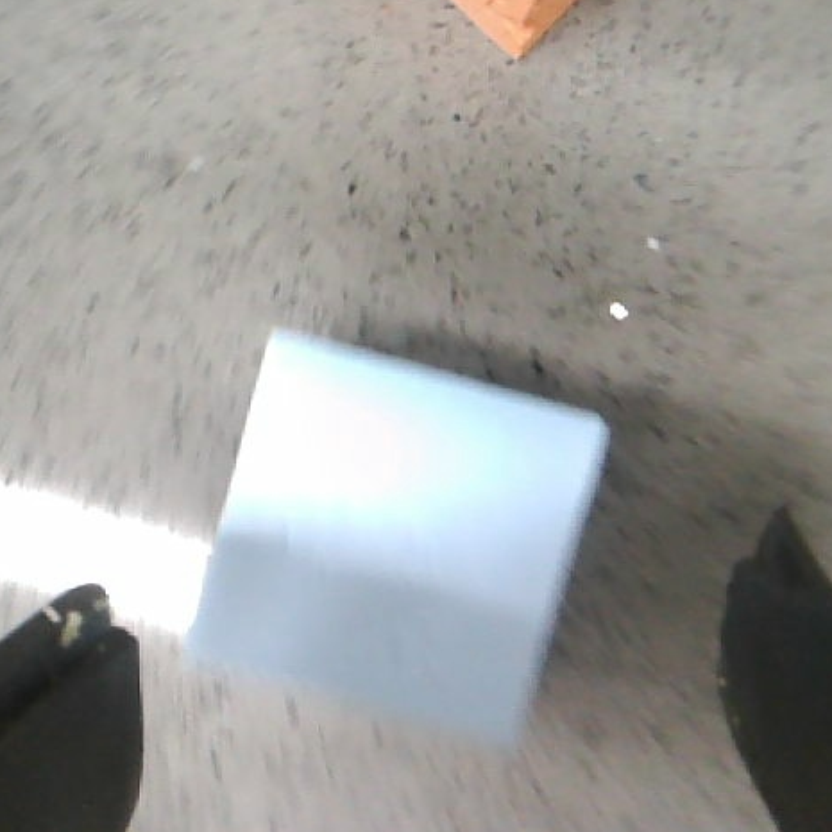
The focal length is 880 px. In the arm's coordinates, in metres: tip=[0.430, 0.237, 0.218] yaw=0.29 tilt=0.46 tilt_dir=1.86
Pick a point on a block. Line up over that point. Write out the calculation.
Block: at (401, 546)
Going straight down, the gripper lands at: (427, 611)
Error right in the picture: about -0.004 m
Error up in the picture: about 0.011 m
Picture right, in the arm's axes = (cos(yaw), sin(yaw)) = (cos(0.29), sin(0.29)) = (0.958, 0.286)
Picture up, in the arm's axes = (-sin(yaw), cos(yaw)) = (-0.286, 0.958)
Move = error right * picture right + error up * picture up = -0.004 * (0.958, 0.286) + 0.011 * (-0.286, 0.958) = (-0.007, 0.009) m
New position = tip + move = (0.430, 0.237) + (-0.007, 0.009) = (0.423, 0.246) m
Distance to move = sqrt((-0.007)^2 + 0.009^2) = 0.011 m
Lined up to begin with (within 0.02 m)? 0.011 < 0.02, so yes
